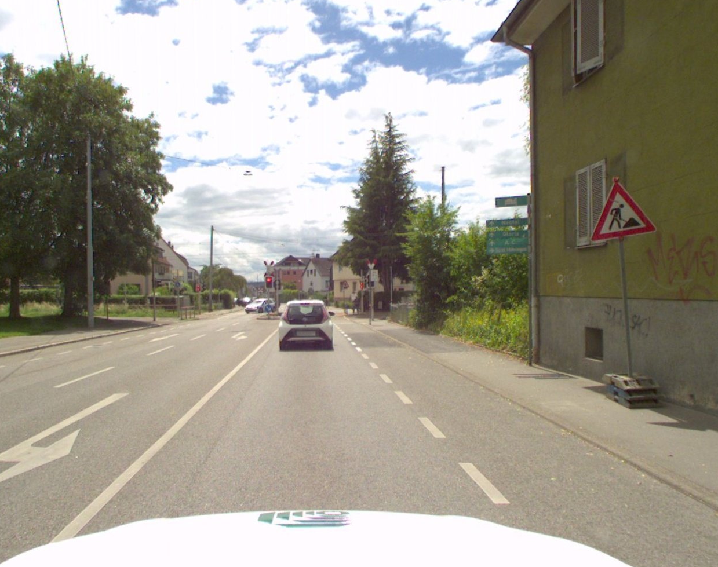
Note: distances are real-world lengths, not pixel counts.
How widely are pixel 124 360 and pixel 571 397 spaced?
412 inches

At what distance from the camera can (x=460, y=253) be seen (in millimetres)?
21399

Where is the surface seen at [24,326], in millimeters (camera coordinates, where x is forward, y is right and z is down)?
(25377, -16245, 2073)

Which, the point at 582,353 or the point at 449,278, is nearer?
the point at 582,353

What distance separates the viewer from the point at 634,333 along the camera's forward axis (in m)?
8.62

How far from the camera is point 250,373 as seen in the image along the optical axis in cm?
1113

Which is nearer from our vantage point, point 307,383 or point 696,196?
point 696,196

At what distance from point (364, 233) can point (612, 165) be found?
142ft

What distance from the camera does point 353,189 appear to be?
178 feet

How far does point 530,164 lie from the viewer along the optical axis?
39.2 feet

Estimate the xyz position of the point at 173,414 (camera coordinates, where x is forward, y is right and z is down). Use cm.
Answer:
(711, -248, 170)

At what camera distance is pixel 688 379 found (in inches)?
295

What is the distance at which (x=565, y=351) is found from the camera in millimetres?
10874

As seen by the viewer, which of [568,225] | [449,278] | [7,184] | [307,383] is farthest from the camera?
[7,184]

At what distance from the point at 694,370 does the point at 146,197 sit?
36352mm

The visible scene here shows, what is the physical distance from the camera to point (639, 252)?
8.51m

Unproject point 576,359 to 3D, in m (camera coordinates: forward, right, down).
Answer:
(10.40, 3.75, 1.35)

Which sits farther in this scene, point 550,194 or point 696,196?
point 550,194

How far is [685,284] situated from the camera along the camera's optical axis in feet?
24.8

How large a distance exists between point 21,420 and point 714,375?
27.8 feet

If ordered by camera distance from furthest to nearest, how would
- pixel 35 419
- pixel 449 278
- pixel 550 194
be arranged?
pixel 449 278
pixel 550 194
pixel 35 419

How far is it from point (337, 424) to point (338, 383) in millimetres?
3185

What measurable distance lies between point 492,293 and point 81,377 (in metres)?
13.4
